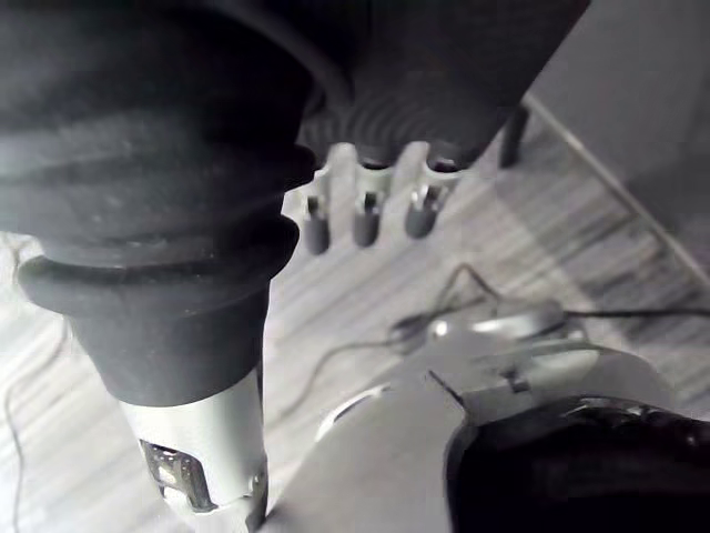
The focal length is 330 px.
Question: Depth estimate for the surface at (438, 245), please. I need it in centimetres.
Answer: About 51.4 cm.

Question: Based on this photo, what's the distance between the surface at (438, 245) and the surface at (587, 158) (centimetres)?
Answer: About 23.7 cm.

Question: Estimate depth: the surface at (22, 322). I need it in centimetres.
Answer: About 82.5 cm.

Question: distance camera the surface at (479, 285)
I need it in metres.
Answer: About 0.487 m.

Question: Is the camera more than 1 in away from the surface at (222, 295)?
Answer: Yep.

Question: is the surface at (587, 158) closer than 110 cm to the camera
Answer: Yep.

